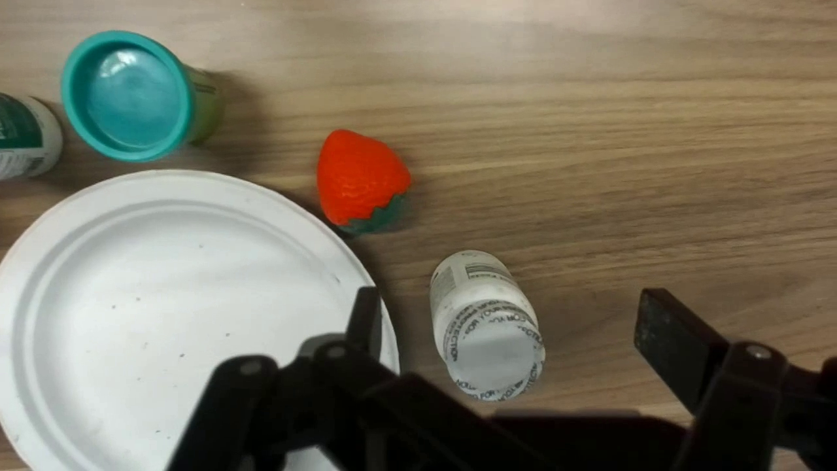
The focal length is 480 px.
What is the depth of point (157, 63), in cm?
19.4
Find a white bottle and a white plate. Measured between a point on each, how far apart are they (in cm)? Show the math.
White bottle: pixel (489, 344), depth ≈ 18.9 cm
White plate: pixel (175, 273), depth ≈ 26.6 cm
Gap in the image plane ≈ 16.4 cm
Depth gap = 26.6 − 18.9 = 7.7 cm
Distance = √(gap in the image plane² + depth gap²) = √(16.4² + 7.7²) = 18.1 cm
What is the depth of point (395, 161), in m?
0.227
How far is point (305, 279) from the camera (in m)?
0.266
